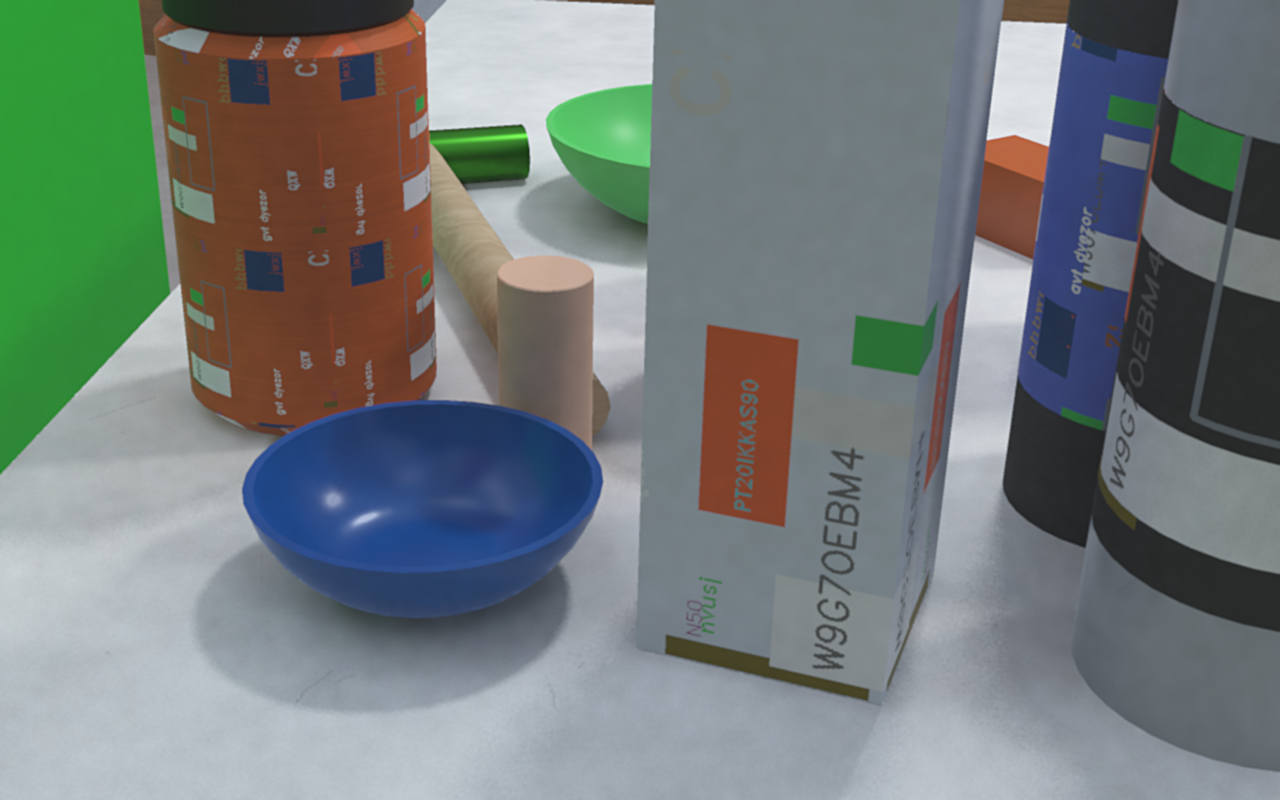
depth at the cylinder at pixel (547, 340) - 19 inches
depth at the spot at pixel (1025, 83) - 39 inches
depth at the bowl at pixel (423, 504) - 19 inches
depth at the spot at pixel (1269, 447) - 14 inches
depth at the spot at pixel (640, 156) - 31 inches
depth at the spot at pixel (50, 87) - 42 inches
